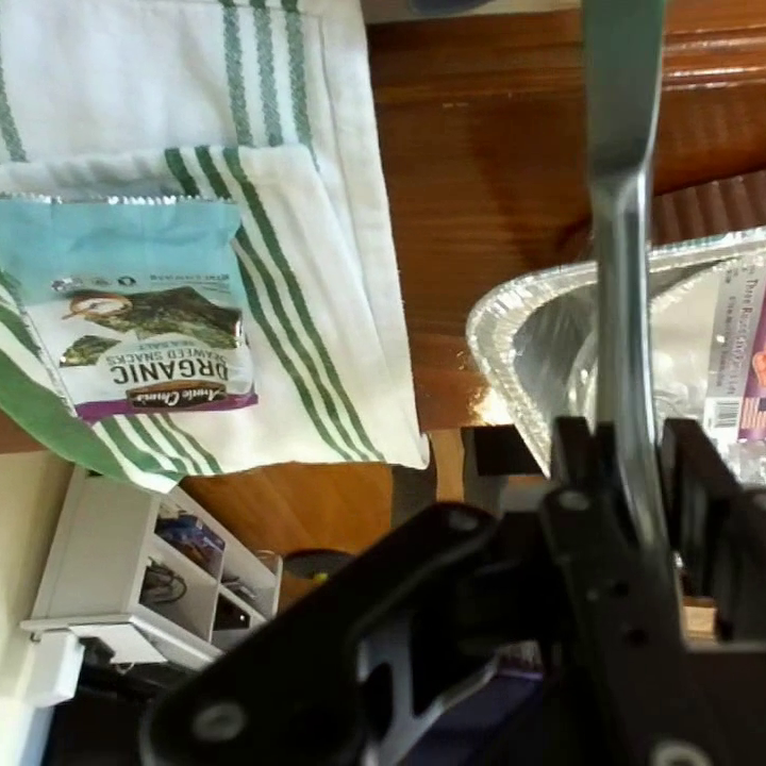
### Please work out how wide the teal packet @ (x=117, y=264) is.
a) 8 centimetres
b) 6 centimetres
a)

### In this picture, how far from the camera is the teal packet @ (x=117, y=264)?
a) 79 centimetres
b) 49 centimetres
c) 30 centimetres
c)

